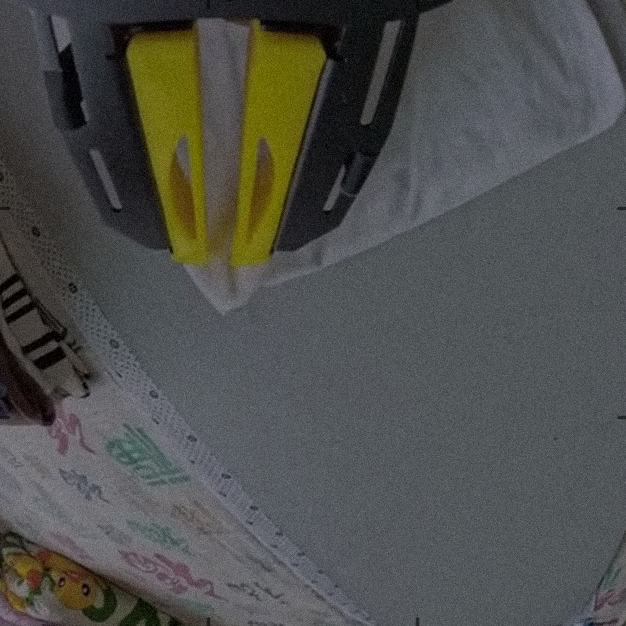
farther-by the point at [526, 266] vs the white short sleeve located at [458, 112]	4.5 centimetres
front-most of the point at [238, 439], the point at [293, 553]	the point at [238, 439]
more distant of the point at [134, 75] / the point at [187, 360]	the point at [187, 360]
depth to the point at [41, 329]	29.0 centimetres
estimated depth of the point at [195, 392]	30.2 centimetres
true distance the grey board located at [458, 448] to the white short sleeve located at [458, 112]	25.4 centimetres
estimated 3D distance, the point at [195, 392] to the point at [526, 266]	27.1 centimetres
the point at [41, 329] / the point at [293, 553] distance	41.6 centimetres
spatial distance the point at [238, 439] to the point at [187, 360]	9.6 centimetres
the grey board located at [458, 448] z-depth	29.6 centimetres
